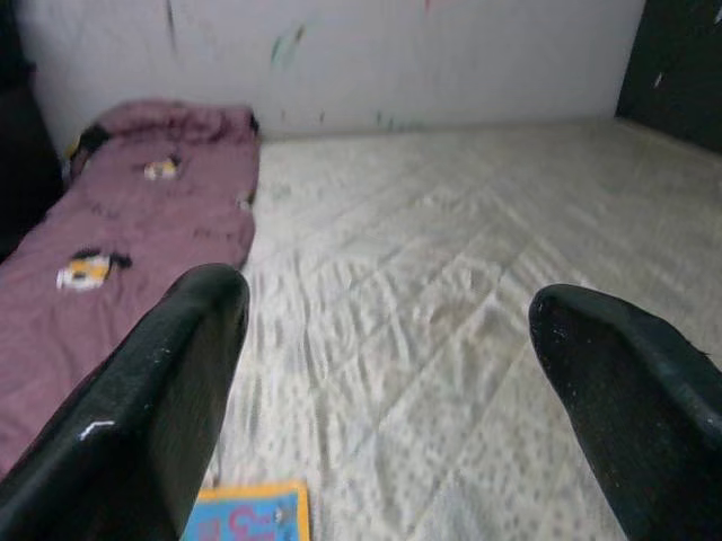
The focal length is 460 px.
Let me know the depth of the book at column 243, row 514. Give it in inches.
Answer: 16.5 inches.
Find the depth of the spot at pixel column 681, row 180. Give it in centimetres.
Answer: 109.6 centimetres.
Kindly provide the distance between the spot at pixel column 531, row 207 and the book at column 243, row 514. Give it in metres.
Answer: 0.810 metres.
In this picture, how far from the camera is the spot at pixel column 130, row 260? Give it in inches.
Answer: 30.8 inches.
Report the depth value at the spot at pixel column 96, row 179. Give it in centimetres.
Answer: 106.7 centimetres.
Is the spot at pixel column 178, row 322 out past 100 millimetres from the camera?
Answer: No.
